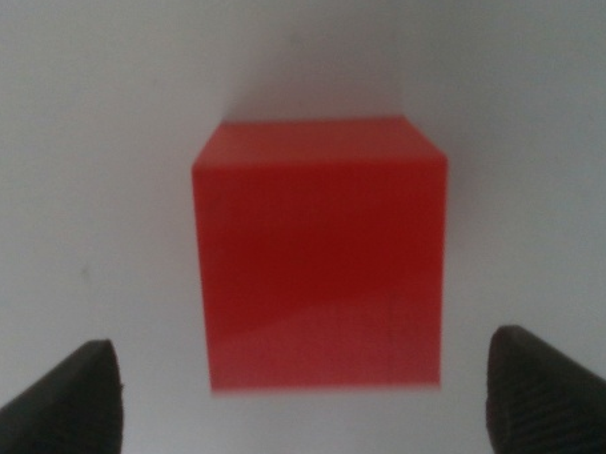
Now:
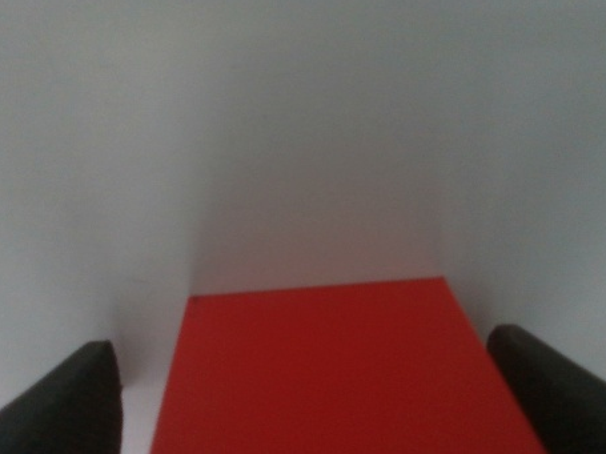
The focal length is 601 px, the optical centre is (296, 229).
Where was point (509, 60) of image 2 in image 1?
out of view
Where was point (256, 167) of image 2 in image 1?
out of view
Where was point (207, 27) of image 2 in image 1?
out of view
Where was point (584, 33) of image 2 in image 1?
out of view
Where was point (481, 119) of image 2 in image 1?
out of view
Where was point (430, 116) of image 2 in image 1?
out of view
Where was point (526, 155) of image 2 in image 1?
out of view
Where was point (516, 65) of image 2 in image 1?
out of view
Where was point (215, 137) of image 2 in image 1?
out of view
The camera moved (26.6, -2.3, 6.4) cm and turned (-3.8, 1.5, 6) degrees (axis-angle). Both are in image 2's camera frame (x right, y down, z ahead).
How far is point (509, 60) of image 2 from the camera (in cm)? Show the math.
In image 1: out of view, so can't triangulate
Estimated depth ≈ 10.6 cm
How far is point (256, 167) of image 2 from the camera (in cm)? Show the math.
In image 1: out of view, so can't triangulate
Estimated depth ≈ 10.9 cm
